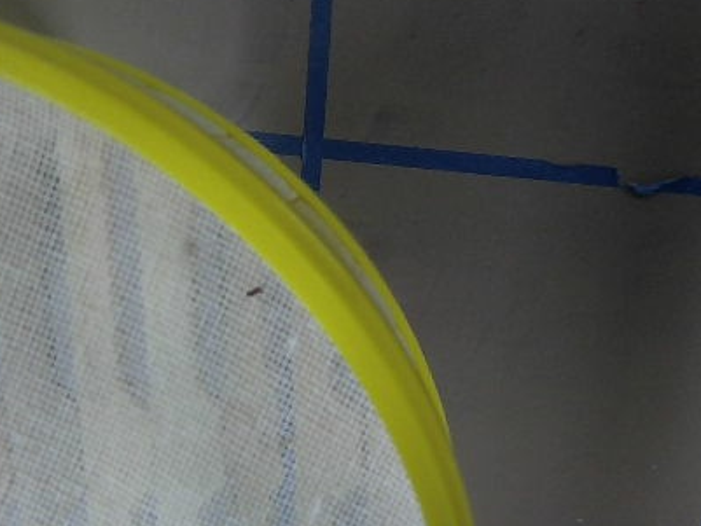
between the spot at 549,371 and the spot at 128,404 which is further from camera
(A) the spot at 128,404
(B) the spot at 549,371
-> B
Depth check: which is nearer the camera, the spot at 562,173 or the spot at 245,491?
(A) the spot at 245,491
(B) the spot at 562,173
-> A
Estimate the distance from the camera to the spot at 158,62.
(A) 24.1 cm
(B) 14.4 cm
(C) 40.2 cm
-> C
I'm wondering how far the spot at 158,62 is from the spot at 562,173.
(A) 40.2 cm
(B) 20.4 cm
-> B
Could you estimate how far the spot at 191,324 is from the camera?
(A) 8.0 cm
(B) 31.1 cm
(C) 15.8 cm
-> C
How far do you reckon the spot at 128,404 is from the spot at 245,491?
(A) 3.0 cm
(B) 5.9 cm
-> A
Estimate the real-world distance between the spot at 549,371 and the spot at 191,324.
(A) 59.5 cm
(B) 29.9 cm
-> B
What distance separates the spot at 623,25 from the camera?
(A) 21.7 cm
(B) 38.5 cm
(C) 121.1 cm
(D) 68.3 cm
-> B
